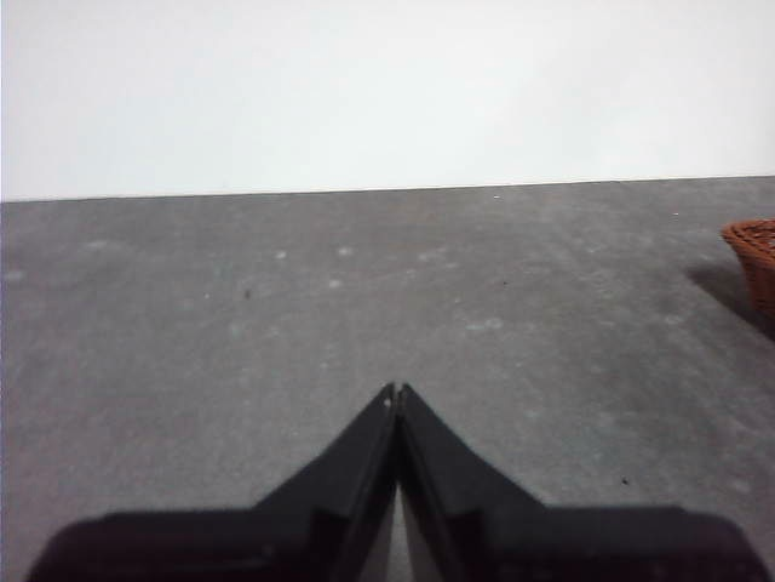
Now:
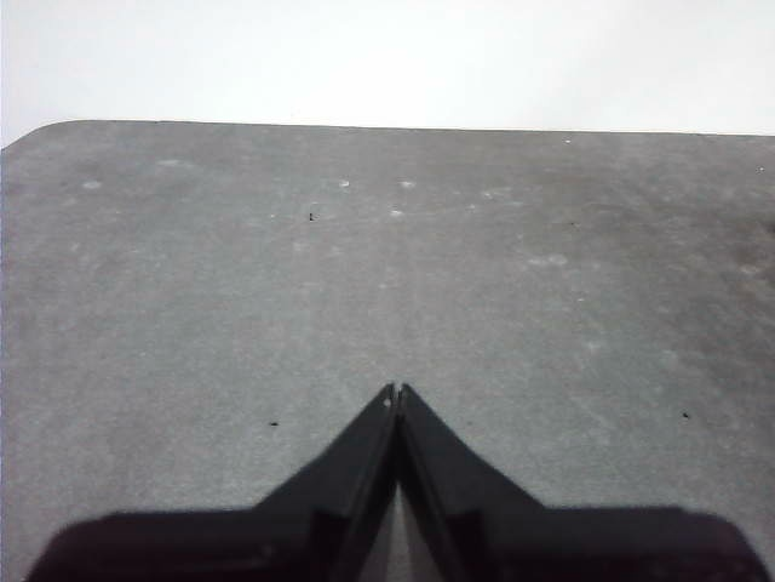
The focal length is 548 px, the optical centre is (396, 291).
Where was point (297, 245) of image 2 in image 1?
[234, 327]
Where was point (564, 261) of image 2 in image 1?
[501, 324]
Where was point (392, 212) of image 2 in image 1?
[331, 283]
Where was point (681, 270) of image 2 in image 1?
[609, 325]
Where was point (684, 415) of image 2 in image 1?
[624, 481]
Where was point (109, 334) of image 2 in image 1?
[33, 448]
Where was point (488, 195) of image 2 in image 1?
[424, 258]
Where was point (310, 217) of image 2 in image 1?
[247, 295]
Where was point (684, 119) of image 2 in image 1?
[602, 169]
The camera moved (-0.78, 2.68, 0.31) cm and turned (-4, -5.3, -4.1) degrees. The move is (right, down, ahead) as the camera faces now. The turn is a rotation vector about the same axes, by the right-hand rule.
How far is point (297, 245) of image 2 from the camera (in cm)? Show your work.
In image 1: (234, 327)
Lens distortion: small
With the camera's turn undone = (234, 327) rotated by (4, 5.3, 4.1) degrees = (287, 279)
Parallax in y = 279 - 245 = 34 px
Pixels from centre = 279 - 291 = -12 px
Depth = (focal length × move down - pixels from centre × move ahead) / parallax = (548 × 2.68 - (-12) × 0.31) / 34 = (1468.64 - (-3.72)) / 34 = 1472.36 / 34 = 43.3 cm
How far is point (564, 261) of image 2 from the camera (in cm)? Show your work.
In image 1: (501, 324)
Lens distortion: small
With the camera's turn undone = (501, 324) rotated by (4, 5.3, 4.1) degrees = (553, 295)
Parallax in y = 295 - 261 = 34 px
Pixels from centre = 295 - 291 = 4 px
Depth = (focal length × move down - pixels from centre × move ahead) / parallax = (548 × 2.68 - 4 × 0.31) / 34 = (1468.64 - 1.24) / 34 = 1467.4 / 34 = 43.2 cm
